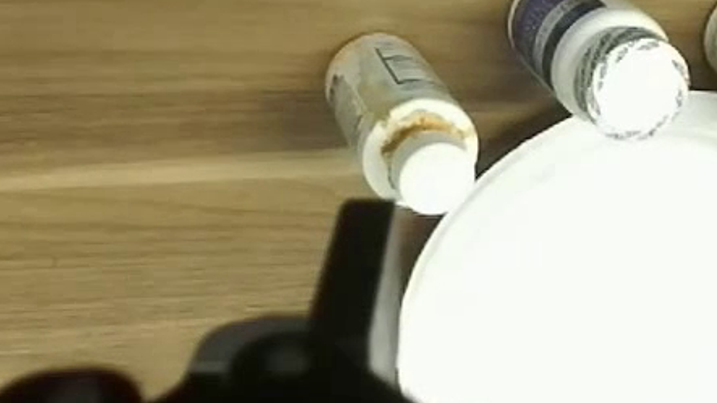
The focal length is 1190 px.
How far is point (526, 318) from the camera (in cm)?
54.5
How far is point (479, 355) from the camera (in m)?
0.542
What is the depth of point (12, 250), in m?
0.466
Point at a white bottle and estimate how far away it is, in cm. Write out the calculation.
Location: (594, 50)
Edge pixels: (555, 94), (639, 10)
Span in the image = sqrt((639 - 555)^2 + (94 - 10)^2) = 119 px
Real span ≈ 4.4 cm
Distance from the camera = focal length * real span / span in the image = 1190 * 4.4 / 119 = 44.0 cm
